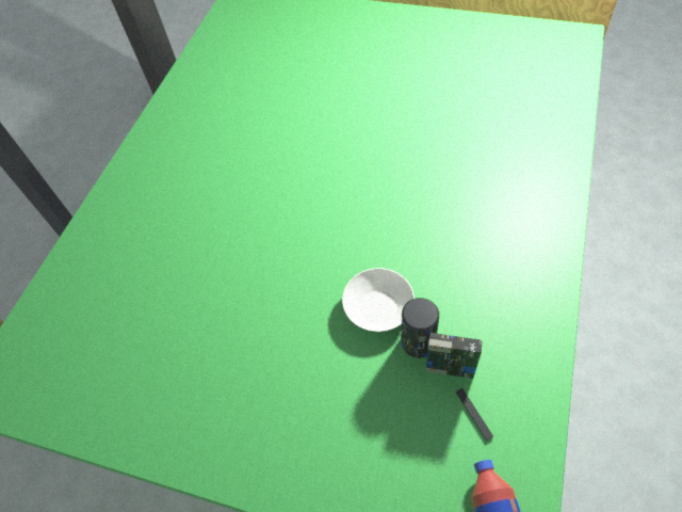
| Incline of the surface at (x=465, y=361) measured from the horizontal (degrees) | 90 deg |
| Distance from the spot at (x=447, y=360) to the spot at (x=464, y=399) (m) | 0.084 m |
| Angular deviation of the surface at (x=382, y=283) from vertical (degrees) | 48 deg |
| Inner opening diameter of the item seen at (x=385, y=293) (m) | 0.135 m |
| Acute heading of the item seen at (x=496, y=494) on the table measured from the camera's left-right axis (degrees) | 80 deg |
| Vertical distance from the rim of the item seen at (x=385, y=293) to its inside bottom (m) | 0.035 m |
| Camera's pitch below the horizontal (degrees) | 57 deg |
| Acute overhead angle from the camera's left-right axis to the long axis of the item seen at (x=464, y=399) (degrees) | 64 deg |
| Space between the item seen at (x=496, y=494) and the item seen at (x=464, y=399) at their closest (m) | 0.046 m |
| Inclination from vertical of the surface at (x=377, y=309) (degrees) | 90 deg |
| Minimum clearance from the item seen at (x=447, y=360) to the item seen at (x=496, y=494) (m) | 0.153 m |
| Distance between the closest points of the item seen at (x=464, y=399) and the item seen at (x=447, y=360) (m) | 0.022 m |
